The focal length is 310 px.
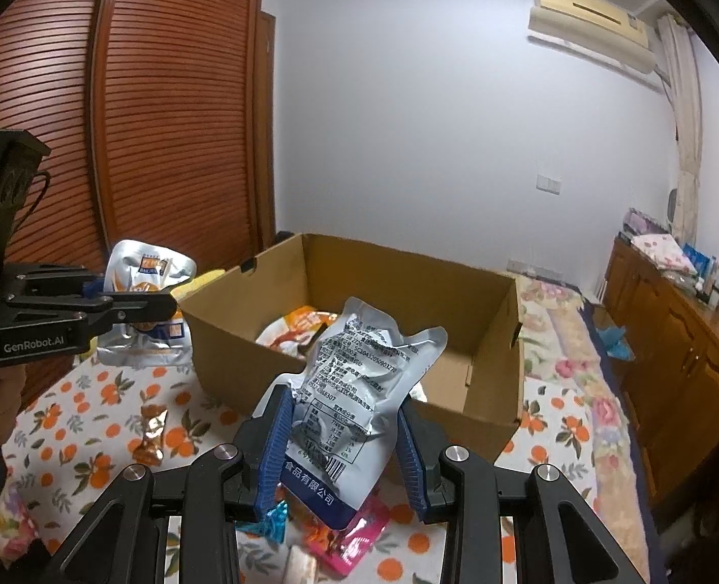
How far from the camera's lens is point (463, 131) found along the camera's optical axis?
66.57 inches

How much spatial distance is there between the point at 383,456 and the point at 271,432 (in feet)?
0.138

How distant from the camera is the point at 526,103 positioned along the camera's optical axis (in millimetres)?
1462

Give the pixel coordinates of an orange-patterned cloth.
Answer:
[68, 433]

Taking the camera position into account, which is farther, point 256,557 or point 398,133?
point 398,133

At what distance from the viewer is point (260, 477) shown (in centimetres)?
6.5

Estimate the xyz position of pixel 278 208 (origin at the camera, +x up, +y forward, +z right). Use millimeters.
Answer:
(667, 2358, -629)

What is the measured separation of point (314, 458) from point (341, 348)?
44 millimetres

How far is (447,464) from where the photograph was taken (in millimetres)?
71

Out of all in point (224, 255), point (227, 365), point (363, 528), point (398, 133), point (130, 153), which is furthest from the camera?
point (398, 133)

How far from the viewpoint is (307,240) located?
445 mm

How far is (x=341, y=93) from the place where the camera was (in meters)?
1.806

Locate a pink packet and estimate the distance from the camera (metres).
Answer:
[358, 540], 0.184 metres

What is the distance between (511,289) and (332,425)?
1.002 ft

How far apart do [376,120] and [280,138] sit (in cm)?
73.3

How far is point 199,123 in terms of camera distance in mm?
871

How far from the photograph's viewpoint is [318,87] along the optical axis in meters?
1.823

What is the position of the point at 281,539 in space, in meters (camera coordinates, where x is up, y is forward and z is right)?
(-0.184, 0.174, -0.055)

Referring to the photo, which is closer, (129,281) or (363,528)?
(129,281)
